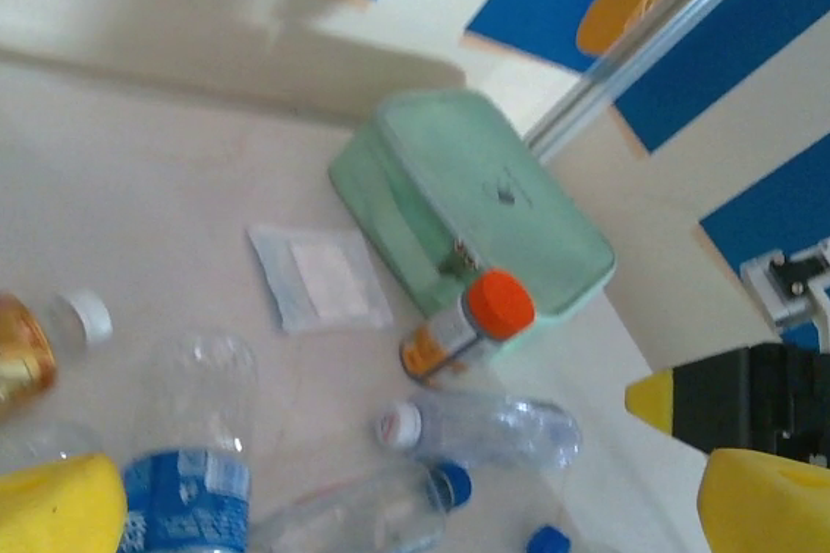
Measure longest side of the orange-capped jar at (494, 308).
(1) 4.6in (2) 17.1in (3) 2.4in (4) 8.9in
1
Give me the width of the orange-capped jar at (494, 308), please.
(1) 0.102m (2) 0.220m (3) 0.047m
3
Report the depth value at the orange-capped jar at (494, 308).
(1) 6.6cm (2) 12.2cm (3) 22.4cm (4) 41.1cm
4
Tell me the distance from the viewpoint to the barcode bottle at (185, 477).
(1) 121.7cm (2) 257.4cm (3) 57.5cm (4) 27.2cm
4
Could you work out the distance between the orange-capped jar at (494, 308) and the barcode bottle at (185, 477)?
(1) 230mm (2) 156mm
1
